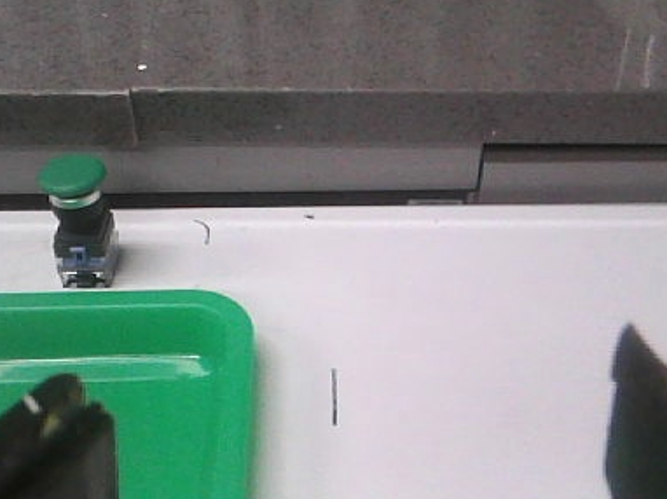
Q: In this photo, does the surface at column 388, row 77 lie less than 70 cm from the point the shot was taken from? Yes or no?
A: yes
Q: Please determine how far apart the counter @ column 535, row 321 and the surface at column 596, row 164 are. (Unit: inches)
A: About 5.4 in apart.
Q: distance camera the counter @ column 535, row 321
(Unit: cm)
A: About 50.6 cm.
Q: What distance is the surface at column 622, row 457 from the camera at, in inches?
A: 4.4 in.
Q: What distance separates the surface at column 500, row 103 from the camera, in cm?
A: The depth is 53.5 cm.
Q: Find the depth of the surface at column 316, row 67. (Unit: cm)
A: It's about 54.8 cm away.
